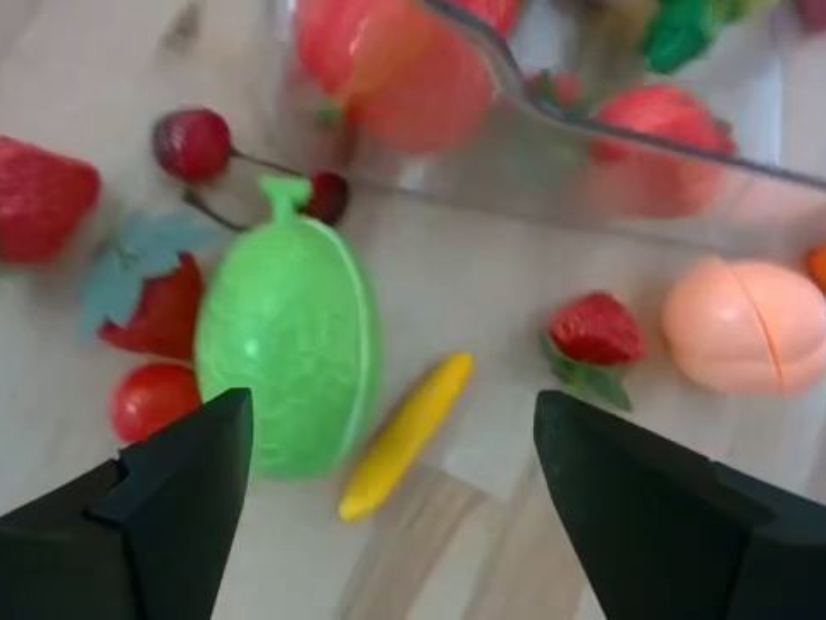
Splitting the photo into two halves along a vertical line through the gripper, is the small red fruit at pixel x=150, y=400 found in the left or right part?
left

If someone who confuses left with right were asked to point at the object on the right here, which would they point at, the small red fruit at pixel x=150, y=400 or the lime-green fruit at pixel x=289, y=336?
the small red fruit

